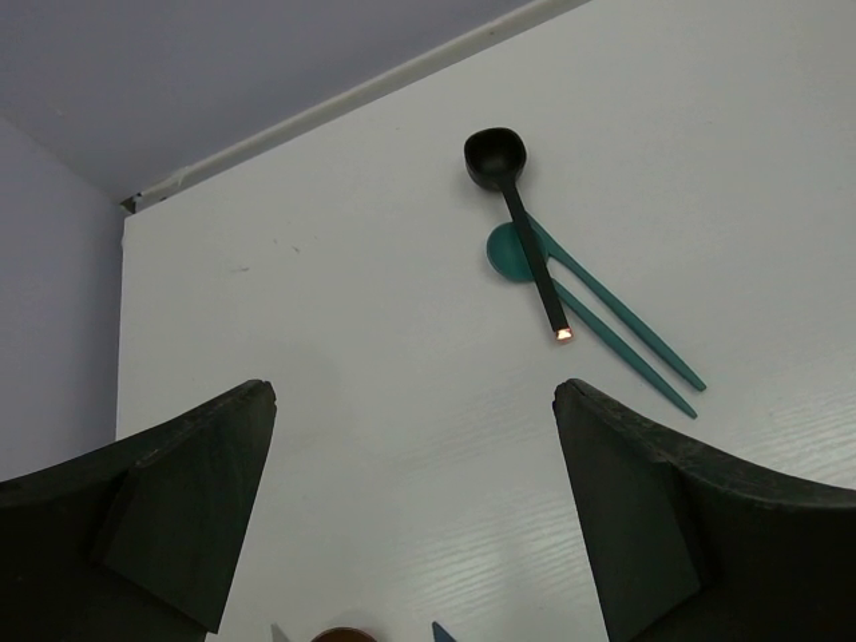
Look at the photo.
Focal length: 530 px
For the fingers to line up with the black spoon at (515, 221), the hand should shift 2.6 inches to the right.
For the fingers to line up with the teal utensil at (615, 343), the hand should shift 4.7 inches to the right.
